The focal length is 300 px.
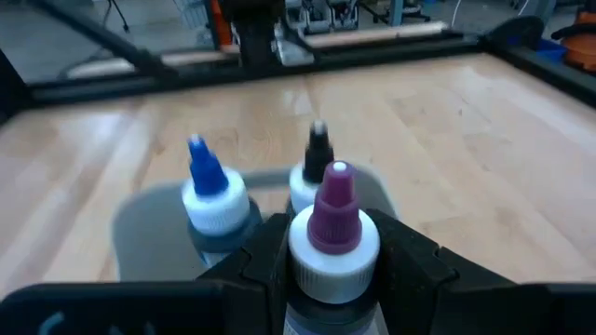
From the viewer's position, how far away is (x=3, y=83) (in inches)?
16.14

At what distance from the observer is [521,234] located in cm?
21.5

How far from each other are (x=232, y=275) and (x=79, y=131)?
0.423 meters

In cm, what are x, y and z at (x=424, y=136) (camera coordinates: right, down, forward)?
(13.1, -3.4, 31.6)

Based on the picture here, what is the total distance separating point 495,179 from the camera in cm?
26.0

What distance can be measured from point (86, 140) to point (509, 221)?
445 mm

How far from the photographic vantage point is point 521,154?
28.3 cm

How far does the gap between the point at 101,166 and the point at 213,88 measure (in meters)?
0.192

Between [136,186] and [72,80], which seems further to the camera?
[72,80]

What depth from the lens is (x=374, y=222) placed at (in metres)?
0.093

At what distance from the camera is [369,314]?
86 millimetres

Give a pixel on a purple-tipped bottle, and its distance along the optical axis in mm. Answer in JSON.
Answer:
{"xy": [334, 228], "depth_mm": 78}

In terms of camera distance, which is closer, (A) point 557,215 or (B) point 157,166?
(A) point 557,215

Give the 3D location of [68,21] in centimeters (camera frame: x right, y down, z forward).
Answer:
(-29.1, -18.5, 37.5)

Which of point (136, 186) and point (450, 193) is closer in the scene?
point (450, 193)

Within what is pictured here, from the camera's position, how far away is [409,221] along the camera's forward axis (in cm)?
23.2

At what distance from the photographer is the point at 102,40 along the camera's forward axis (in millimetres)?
395

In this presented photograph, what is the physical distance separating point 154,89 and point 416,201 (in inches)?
15.52
